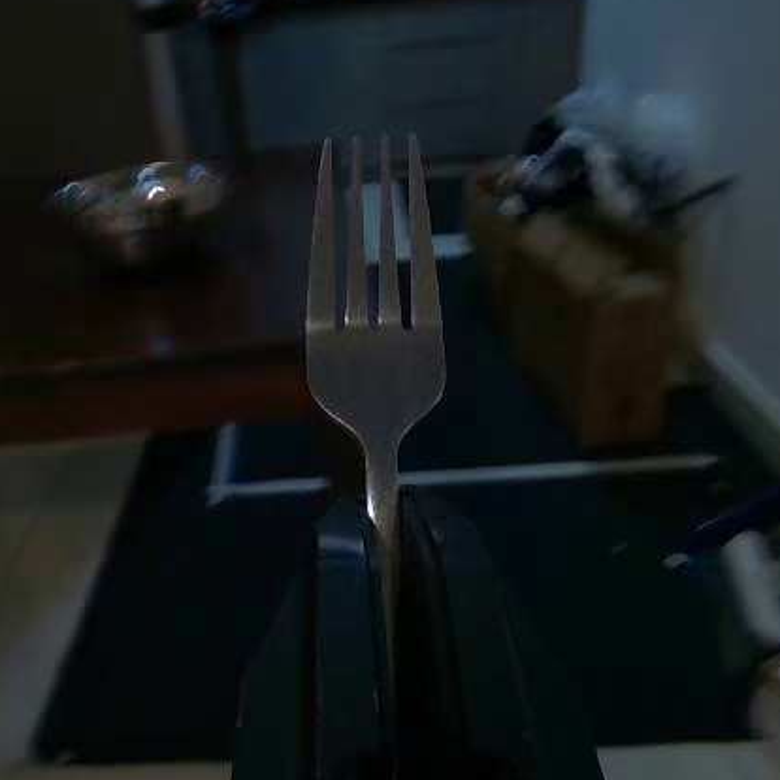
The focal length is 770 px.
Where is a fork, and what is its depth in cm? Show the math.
Position in the image: (377, 373)
Edge pixels: (313, 394), (441, 394)
Apparent size = 441 - 313 = 128 px
Actual size ≈ 2.0 cm
Depth = focal length × actual size / apparent size = 770 × 2.0 / 128 = 12.0 cm
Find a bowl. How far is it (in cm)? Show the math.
Position in the image: (138, 217)
Edge pixels: (75, 231), (224, 197)
Apparent size = √((224 - 75)² + (231 - 197)²) = 153 px
Actual size ≈ 12.6 cm
Depth = focal length × actual size / apparent size = 770 × 12.6 / 153 = 63.4 cm
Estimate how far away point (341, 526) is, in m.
0.092
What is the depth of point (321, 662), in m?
0.072
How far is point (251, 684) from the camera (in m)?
0.074
